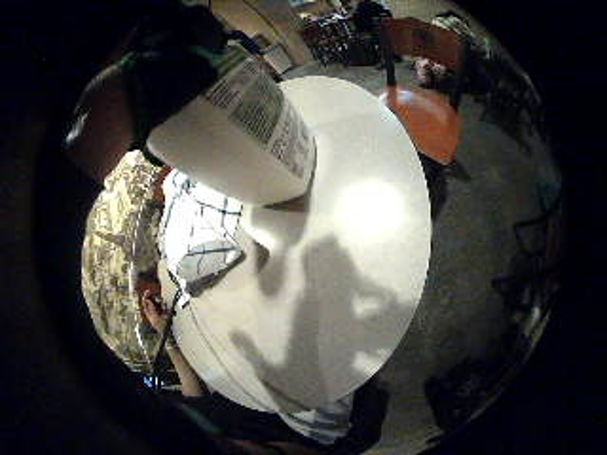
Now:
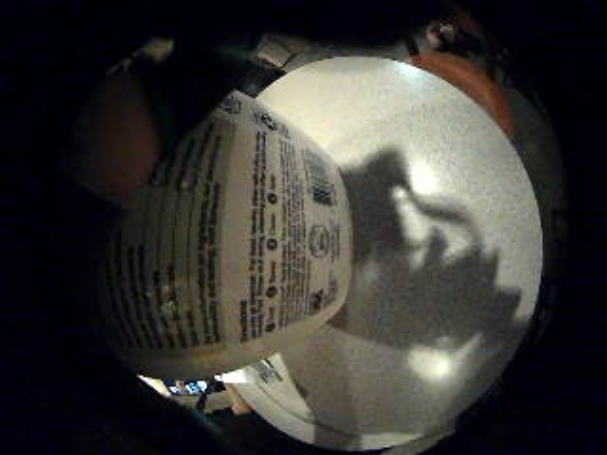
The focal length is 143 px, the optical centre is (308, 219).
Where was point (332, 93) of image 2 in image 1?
[334, 95]
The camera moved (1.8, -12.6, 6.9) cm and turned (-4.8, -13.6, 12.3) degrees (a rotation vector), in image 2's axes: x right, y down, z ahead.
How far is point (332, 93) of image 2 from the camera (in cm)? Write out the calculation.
In image 1: (334, 95)
Lens distortion: too large to triangulate
Depth by eye ~ 8.1 cm
